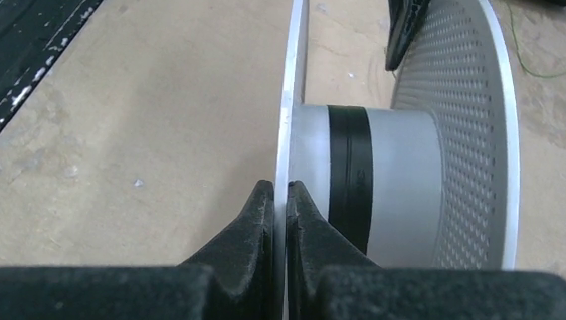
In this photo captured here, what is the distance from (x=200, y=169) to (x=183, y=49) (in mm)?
112

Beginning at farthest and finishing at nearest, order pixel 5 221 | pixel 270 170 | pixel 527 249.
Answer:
pixel 527 249 → pixel 270 170 → pixel 5 221

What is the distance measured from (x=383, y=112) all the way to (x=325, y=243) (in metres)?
0.117

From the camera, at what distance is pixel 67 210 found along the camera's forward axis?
10.98 inches

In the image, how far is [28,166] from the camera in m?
0.285

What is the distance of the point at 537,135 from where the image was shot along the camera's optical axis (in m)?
0.429

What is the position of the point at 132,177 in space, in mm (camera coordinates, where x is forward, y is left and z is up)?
(301, 104, -12)

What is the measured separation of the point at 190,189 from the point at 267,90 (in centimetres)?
11.1

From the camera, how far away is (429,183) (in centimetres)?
17.5

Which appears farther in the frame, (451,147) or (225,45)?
(225,45)

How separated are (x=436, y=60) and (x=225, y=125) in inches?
7.26

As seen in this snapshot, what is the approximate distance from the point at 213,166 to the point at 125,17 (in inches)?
6.14

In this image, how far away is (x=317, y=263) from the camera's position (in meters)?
0.080

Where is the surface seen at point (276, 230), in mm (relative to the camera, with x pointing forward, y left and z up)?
(100, 1, -16)

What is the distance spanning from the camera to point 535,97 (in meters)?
0.455

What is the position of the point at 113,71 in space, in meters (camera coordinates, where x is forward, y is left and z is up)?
(0.336, 0.132, 0.069)

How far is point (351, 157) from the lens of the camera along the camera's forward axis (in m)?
0.177

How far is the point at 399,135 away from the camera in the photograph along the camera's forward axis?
18.4 centimetres

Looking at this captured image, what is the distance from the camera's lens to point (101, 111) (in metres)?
0.317

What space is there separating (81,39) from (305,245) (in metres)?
0.322

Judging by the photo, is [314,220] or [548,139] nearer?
[314,220]

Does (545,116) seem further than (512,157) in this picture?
Yes

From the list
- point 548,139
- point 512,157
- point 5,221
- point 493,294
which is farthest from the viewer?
point 548,139
